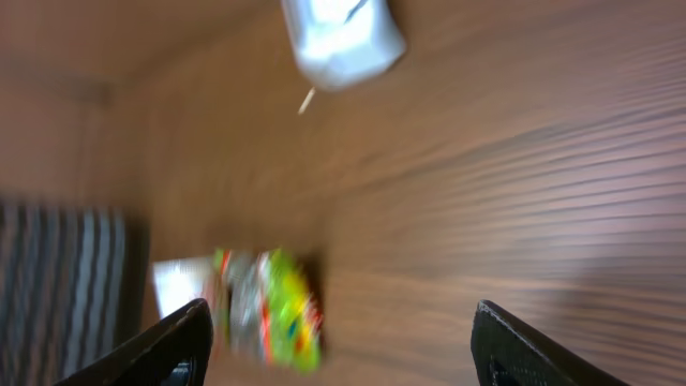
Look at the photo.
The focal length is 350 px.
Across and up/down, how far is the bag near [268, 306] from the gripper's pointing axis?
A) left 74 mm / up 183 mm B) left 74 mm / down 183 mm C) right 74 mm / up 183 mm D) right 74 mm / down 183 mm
B
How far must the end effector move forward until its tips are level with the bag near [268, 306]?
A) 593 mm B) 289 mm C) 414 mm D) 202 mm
D
